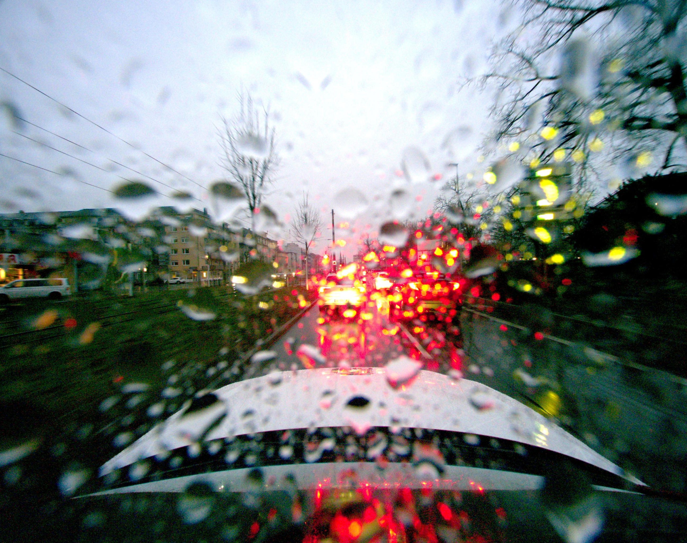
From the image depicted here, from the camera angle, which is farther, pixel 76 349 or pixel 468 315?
pixel 468 315

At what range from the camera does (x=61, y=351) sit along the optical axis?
5.03 meters

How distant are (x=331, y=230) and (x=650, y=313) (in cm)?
3128

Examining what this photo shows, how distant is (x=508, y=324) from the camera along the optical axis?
7122 millimetres

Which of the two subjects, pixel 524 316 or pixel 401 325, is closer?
pixel 401 325

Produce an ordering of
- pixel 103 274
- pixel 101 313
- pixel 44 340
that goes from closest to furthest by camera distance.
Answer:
pixel 44 340
pixel 101 313
pixel 103 274

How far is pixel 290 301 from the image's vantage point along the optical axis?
38.7 feet

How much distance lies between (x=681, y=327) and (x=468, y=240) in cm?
1229

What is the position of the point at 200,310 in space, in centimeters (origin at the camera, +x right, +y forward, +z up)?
(-595, 1033, -161)

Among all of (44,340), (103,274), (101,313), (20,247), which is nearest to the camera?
(44,340)

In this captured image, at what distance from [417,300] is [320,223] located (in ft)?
39.4

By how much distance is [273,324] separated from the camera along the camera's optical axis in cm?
665

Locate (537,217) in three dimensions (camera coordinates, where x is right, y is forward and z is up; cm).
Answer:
(734, 996, 201)

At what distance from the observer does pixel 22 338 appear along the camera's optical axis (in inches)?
245

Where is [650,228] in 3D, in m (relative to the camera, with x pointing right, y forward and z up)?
(24.47, 20.83, 3.34)

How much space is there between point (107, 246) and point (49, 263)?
6.51 m

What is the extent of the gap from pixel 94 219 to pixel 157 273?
66.8 ft

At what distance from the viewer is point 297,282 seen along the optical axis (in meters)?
24.9

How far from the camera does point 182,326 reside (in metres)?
7.19

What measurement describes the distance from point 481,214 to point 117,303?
63.6 ft

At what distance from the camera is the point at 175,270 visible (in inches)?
2456

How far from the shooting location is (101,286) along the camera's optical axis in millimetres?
35025
